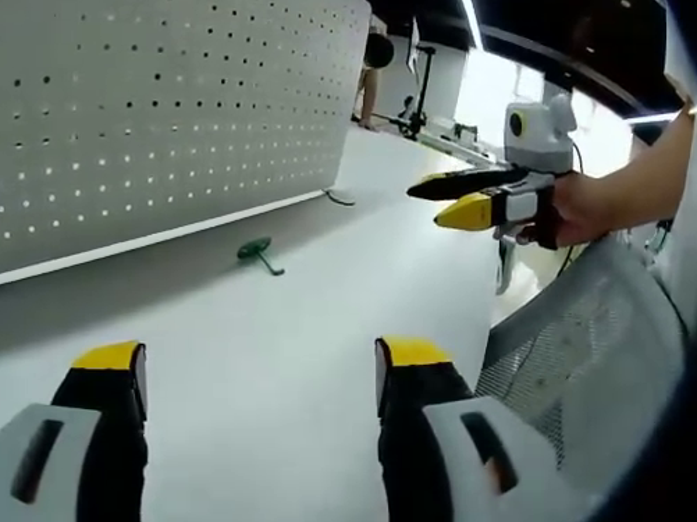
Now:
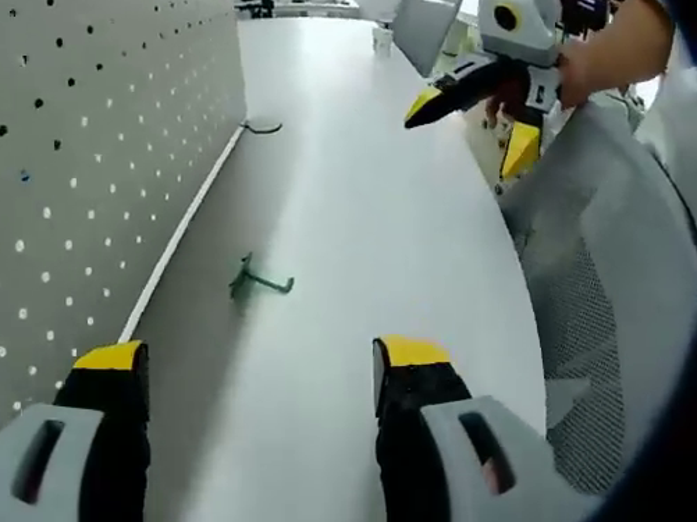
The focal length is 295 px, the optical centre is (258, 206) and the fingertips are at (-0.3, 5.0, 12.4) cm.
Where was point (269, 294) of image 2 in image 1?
[263, 270]
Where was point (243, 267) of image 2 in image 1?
[258, 247]
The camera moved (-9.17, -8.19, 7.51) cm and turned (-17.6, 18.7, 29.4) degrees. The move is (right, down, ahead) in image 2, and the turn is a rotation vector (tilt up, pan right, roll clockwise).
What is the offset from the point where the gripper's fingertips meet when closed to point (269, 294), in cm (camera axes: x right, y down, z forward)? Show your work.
Match in image 1: (263, 270)
Lens distortion: small
With the camera's turn undone = (263, 270) rotated by (17.6, -18.7, -29.4) degrees = (177, 196)
Parallax in y = 196 - 294 = -98 px
Pixels from centre = 196 - 206 = -10 px
Depth = (focal length · move down - pixels from centre · move ahead) / parallax = (295 · (-8.19) - (-10) · 7.51) / (-98) = (-2416.05 - (-75.1)) / (-98) = -2340.95 / (-98) = 23.9 cm
Right of the camera ≈ 0.9 cm
Down from the camera ≈ 7.3 cm
From the fingertips = (right, down, depth) - fingertips = (0.9, 7.3, 23.9) - (-0.3, 5.0, 12.4) = (1.2, 2.3, 11.5) cm
Between the fingers? no
